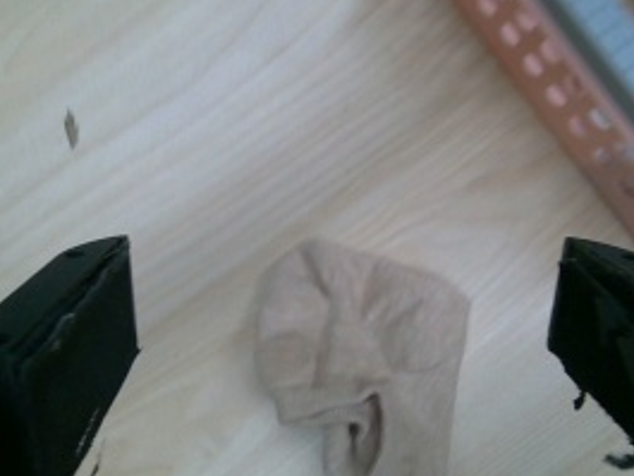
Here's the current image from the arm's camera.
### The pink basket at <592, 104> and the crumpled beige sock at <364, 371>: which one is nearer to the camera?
The pink basket.

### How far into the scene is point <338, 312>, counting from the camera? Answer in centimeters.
22.5 centimeters.

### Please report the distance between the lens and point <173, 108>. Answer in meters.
0.225 meters.

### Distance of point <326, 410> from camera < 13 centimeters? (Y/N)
N.

